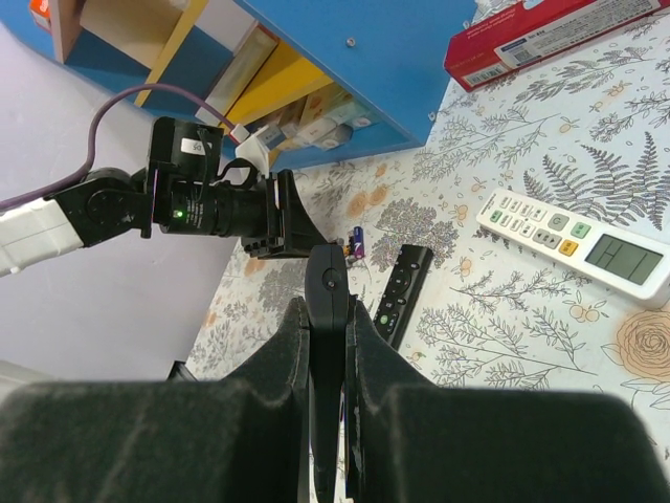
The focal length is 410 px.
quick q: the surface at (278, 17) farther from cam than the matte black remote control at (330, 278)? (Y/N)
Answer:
Y
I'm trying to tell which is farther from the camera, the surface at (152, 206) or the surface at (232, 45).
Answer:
The surface at (232, 45)
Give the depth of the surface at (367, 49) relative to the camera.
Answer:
Approx. 42.5 cm
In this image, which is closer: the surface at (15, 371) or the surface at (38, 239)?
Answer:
The surface at (38, 239)
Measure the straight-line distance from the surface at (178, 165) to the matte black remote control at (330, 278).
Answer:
Approx. 34.0 cm
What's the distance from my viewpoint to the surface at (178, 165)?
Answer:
Approx. 41.2 cm
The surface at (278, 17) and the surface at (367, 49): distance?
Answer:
Approx. 10.2 cm
